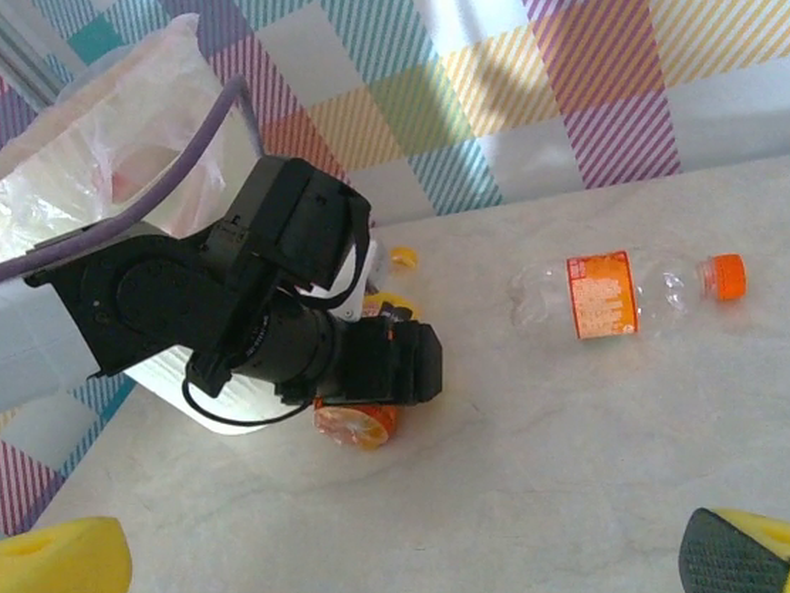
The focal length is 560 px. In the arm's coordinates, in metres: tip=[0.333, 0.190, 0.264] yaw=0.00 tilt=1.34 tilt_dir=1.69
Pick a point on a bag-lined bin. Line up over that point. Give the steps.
Bag-lined bin: at (33, 202)
Where the gripper would land: below the image
Error right in the image ≈ -0.239 m
Error up in the image ≈ 0.267 m
Image right, in the arm's axes = (cos(yaw), sin(yaw)) = (cos(0.00), sin(0.00)) = (1.000, 0.000)
Image up, in the arm's axes = (-sin(yaw), cos(yaw)) = (0.000, 1.000)
Move = error right * image right + error up * image up = -0.239 * (1.000, 0.000) + 0.267 * (0.000, 1.000) = (-0.239, 0.267) m
New position = tip + move = (0.333, 0.190) + (-0.239, 0.267) = (0.094, 0.457) m
Distance to move = sqrt((-0.239)^2 + 0.267^2) = 0.358 m
Lined up before moving (within 0.02 m)? 0.358 >= 0.02, so no
